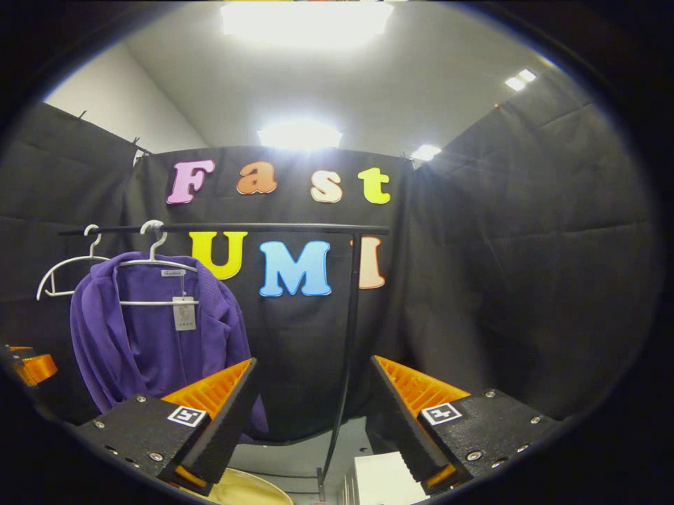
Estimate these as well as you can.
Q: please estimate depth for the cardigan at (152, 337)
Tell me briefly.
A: It's about 0.337 m away.
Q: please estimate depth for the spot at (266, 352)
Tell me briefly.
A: It's about 0.969 m away.
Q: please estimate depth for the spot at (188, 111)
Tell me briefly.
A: It's about 1.878 m away.
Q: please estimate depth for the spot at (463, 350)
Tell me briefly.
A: It's about 0.697 m away.
